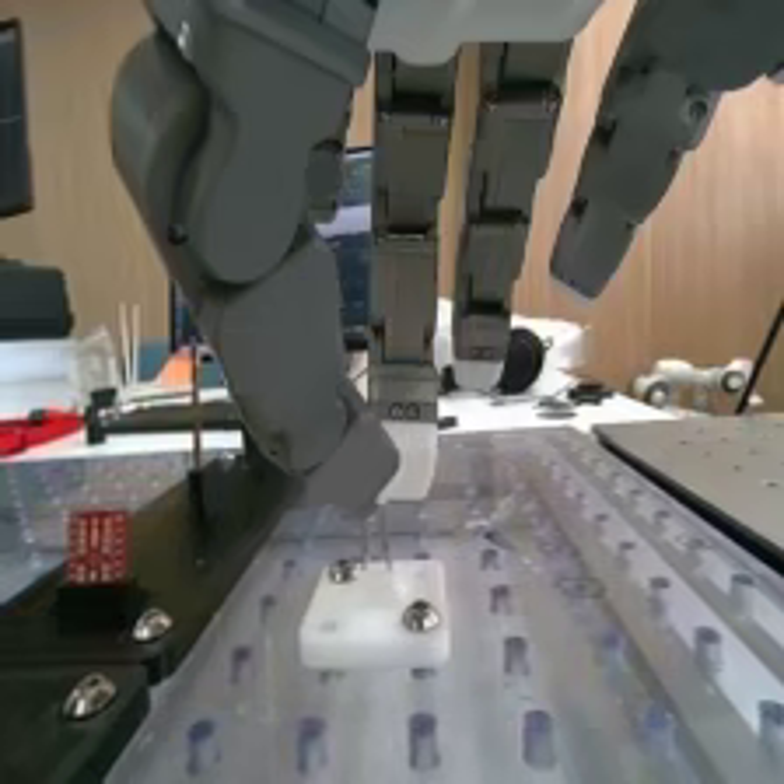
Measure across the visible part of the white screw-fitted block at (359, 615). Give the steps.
Physical span: about 3.8 cm
Edge pixels: (304, 617), (444, 612)
Span in pixels = sqrt((444 - 304)^2 + (617 - 612)^2) = 140 px
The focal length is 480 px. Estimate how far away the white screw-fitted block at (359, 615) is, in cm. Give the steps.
Depth = focal length * physical span / span in pixels = 480 * 3.8 / 140 = 13.0 cm
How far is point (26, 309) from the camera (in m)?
1.140
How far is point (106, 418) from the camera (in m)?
0.978
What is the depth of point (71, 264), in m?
2.717
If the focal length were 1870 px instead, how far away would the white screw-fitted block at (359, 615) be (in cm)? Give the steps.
Depth = focal length * physical span / span in pixels = 1870 * 3.8 / 140 = 50.8 cm
